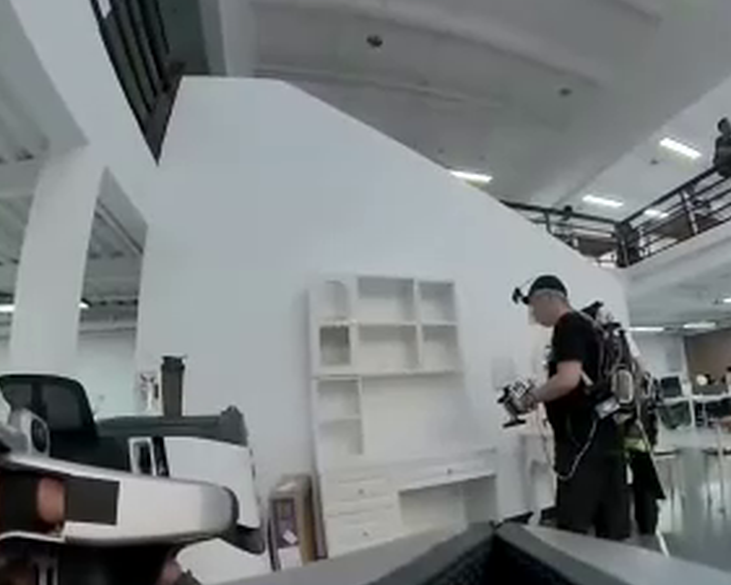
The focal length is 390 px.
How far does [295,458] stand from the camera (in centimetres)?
254.2

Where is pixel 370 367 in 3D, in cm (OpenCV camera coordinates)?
(2.5, 51.9, 274.6)

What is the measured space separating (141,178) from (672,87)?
7157 millimetres

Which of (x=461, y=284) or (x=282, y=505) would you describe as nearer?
(x=282, y=505)

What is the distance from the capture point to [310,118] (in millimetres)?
3500

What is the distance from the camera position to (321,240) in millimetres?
3110

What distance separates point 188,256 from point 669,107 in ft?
23.221

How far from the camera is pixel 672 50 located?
452.2 centimetres

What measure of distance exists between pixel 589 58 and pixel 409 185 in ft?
16.697

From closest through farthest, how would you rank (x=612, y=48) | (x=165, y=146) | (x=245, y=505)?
(x=245, y=505) → (x=165, y=146) → (x=612, y=48)

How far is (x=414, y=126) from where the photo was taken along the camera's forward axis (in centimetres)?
801.9

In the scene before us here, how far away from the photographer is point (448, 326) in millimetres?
2893

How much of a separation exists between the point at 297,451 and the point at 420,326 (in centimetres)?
121.7

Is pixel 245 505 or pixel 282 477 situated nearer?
pixel 245 505

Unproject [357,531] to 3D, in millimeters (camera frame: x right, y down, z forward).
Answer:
(-108, 1321, 2011)

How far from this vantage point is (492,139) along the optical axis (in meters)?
8.129

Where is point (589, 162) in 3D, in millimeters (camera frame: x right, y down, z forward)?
(4463, -2883, 7189)

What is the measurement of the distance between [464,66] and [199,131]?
4986mm

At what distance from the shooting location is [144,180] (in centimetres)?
306.8

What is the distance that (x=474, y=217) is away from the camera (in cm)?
342.5

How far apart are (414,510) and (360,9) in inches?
257.36

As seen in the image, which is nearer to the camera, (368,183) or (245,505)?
(245,505)

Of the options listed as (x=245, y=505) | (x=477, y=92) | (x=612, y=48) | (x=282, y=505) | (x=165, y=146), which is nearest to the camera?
(x=245, y=505)
